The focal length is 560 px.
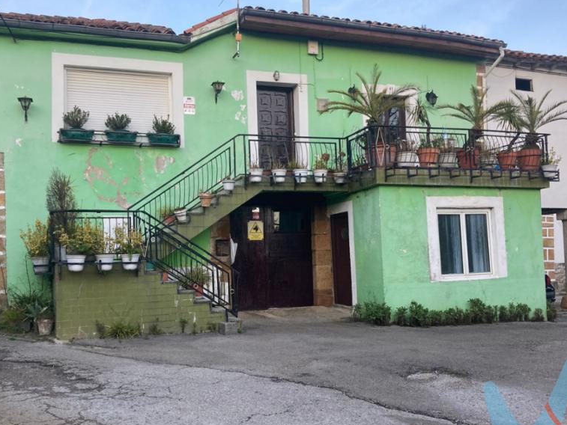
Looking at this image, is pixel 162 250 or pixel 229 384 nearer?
pixel 229 384

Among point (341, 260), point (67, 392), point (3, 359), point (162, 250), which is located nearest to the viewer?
point (67, 392)

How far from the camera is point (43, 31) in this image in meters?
9.75

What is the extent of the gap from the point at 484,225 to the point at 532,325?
2.04 meters

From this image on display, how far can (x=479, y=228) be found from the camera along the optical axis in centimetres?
1096

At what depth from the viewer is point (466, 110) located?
11.6 meters

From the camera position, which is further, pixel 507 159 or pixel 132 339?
pixel 507 159

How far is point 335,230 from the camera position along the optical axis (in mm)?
12114

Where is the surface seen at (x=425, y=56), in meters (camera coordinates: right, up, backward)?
(3.21, 3.52, -12.63)

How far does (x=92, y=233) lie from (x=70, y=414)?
158 inches

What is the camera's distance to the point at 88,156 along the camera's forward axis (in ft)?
32.7

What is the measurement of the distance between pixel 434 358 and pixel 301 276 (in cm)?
559

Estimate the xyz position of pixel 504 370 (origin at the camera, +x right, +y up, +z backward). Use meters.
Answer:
(2.48, -1.77, -6.31)

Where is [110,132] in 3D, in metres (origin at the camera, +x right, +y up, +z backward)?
(-3.12, 1.44, -9.97)

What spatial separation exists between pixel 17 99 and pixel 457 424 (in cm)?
871

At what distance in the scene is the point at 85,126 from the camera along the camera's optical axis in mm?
10096

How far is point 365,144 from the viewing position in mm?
10962

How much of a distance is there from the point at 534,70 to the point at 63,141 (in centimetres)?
1218

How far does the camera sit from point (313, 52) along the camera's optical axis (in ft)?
38.4

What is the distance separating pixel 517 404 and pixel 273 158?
738 cm

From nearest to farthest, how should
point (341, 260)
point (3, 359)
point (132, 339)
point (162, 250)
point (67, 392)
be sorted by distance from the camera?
point (67, 392), point (3, 359), point (132, 339), point (162, 250), point (341, 260)

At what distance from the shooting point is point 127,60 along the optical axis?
1033cm

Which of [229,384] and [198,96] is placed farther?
[198,96]
